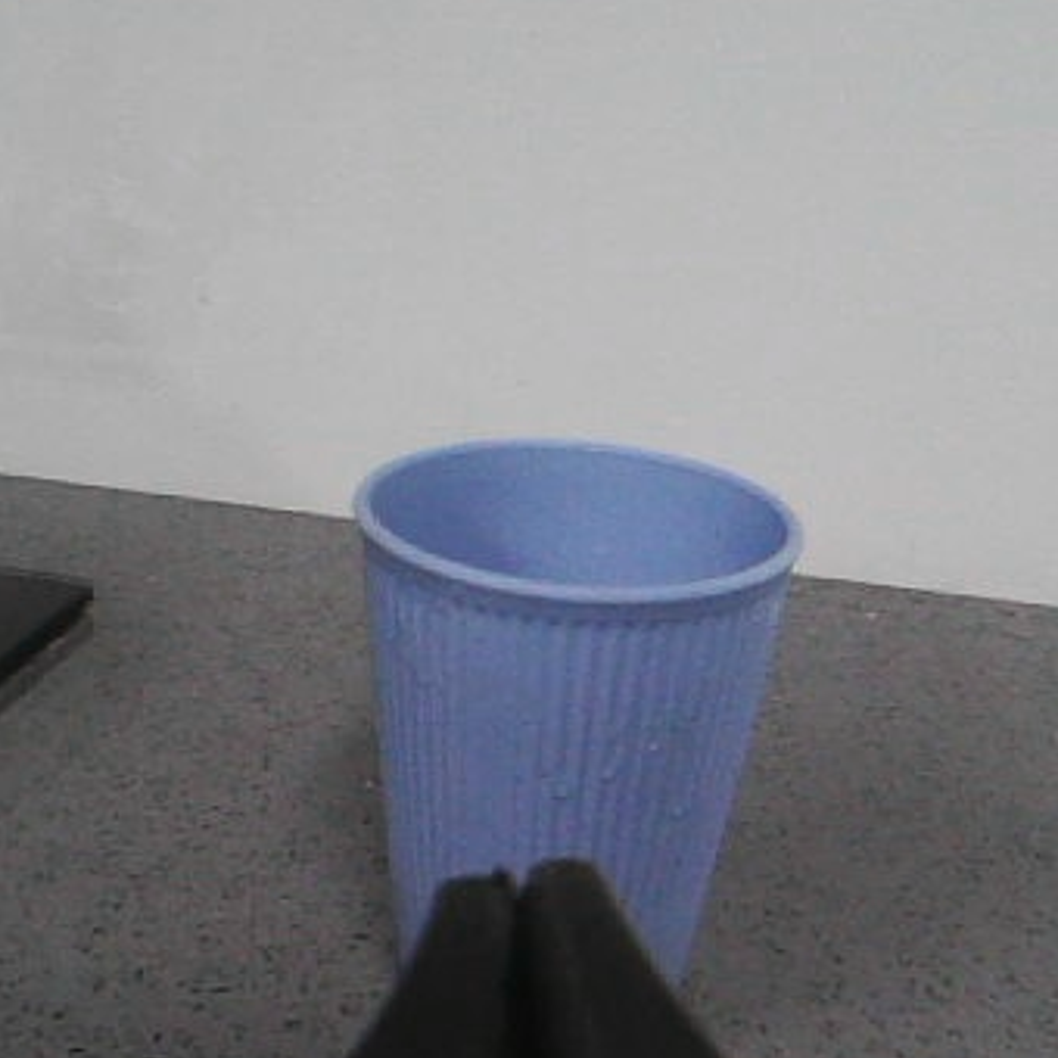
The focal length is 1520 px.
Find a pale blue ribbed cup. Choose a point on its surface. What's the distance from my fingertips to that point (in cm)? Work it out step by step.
Where the fingertips would meet: at (537, 981), depth ~ 11.7 cm
Pale blue ribbed cup: at (577, 676), depth ~ 24.6 cm
Ahead = object depth - fingertip depth = 24.6 - 11.7 = 12.9 cm
Right of the fingertips ~ 0.7 cm
Down from the fingertips ~ -1.4 cm
Straight-line distance = sqrt(ahead**2 + right**2 + down**2) = sqrt(12.9**2 + 0.7**2 + (-1.4)**2) = 13.0 cm
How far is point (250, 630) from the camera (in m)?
0.48
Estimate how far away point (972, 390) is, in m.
0.53
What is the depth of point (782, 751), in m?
0.43
